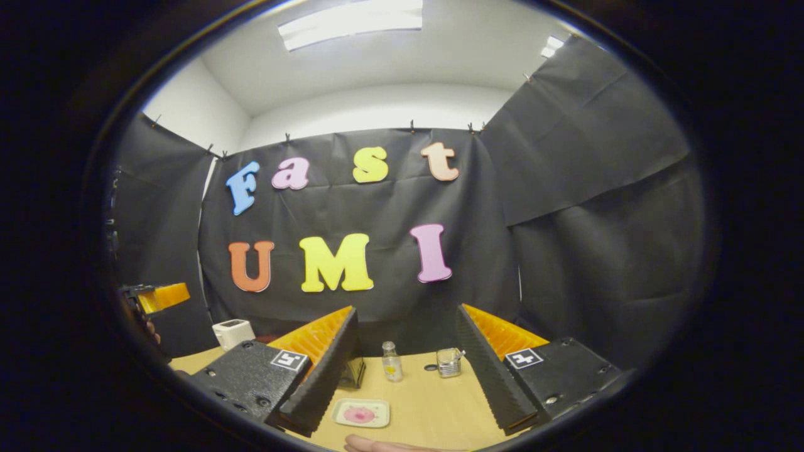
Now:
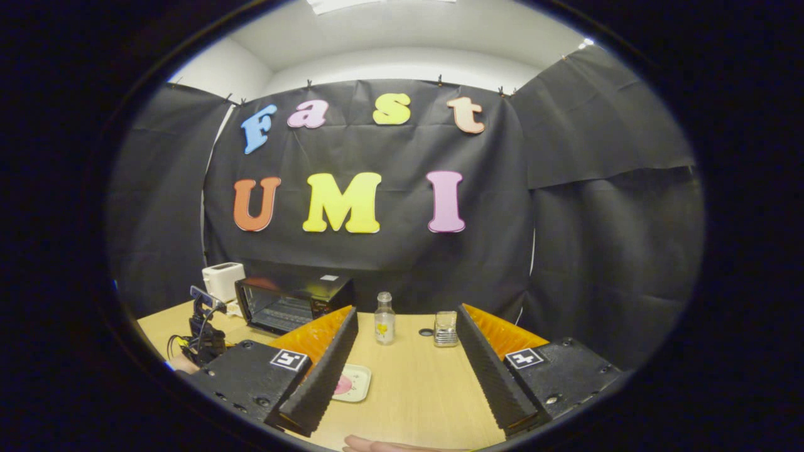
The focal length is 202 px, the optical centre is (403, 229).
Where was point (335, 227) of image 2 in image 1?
[332, 287]
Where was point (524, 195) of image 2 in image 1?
[504, 233]
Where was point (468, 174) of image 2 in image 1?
[449, 223]
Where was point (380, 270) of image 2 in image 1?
[380, 320]
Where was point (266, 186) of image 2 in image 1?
[260, 249]
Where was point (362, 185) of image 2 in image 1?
[352, 246]
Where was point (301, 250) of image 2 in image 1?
[303, 307]
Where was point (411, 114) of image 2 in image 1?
[388, 169]
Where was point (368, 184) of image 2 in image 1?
[357, 244]
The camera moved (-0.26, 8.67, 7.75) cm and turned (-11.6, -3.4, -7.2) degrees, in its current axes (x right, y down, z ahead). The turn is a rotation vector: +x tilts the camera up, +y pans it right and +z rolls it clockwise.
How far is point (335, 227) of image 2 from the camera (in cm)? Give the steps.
In image 1: (332, 287)
Lens distortion: too large to triangulate
Depth ≈ 82.6 cm
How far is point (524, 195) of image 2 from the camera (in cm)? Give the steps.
In image 1: (504, 233)
Lens distortion: too large to triangulate
Depth ≈ 84.1 cm
